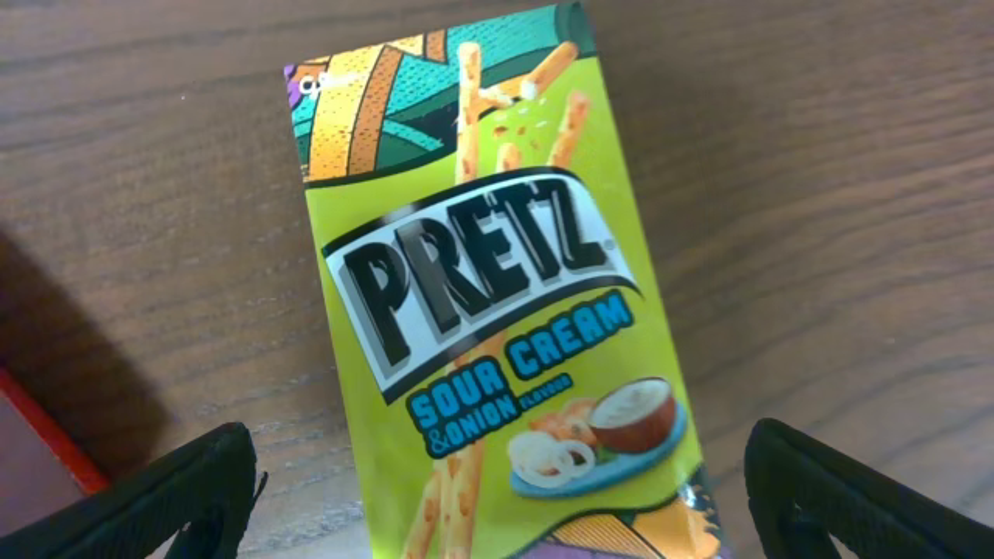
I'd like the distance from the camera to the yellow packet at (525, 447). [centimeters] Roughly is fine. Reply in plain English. 11 cm from the camera.
